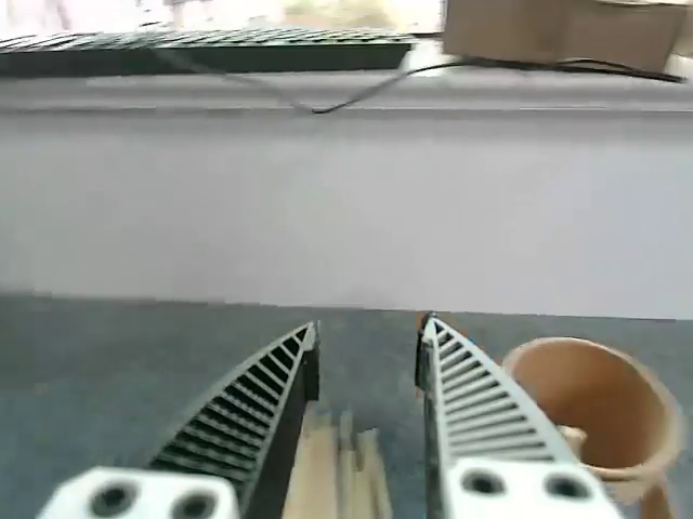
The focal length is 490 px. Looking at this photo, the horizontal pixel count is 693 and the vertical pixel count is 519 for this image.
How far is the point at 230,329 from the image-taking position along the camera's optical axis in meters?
0.531

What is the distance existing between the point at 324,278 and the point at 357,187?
12.2cm

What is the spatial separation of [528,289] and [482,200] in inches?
5.40

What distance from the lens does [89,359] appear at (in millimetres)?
473

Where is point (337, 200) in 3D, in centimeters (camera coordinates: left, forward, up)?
(-0.1, 53.2, 5.7)

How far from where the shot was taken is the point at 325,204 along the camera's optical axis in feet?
1.754

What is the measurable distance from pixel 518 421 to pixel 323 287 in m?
0.500

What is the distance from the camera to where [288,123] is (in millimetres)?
486

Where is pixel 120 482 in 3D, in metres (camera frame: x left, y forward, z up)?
(0.032, 0.074, -0.034)

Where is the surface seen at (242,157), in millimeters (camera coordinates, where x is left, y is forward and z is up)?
(98, 508, 99)

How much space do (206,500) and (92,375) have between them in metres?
0.442

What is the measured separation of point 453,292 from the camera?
59.1 cm

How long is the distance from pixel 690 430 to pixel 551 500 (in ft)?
1.655

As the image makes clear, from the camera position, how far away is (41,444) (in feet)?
1.280

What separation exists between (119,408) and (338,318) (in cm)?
23.7

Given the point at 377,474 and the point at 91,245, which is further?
the point at 91,245

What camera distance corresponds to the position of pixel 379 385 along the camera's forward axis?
48.1 cm

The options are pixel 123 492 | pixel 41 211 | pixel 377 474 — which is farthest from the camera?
pixel 41 211

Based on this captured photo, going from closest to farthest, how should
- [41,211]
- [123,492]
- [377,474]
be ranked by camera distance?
[123,492]
[377,474]
[41,211]

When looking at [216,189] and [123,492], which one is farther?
[216,189]

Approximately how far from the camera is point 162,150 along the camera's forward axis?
1.661 feet

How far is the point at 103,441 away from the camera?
400 millimetres

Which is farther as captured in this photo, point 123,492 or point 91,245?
point 91,245
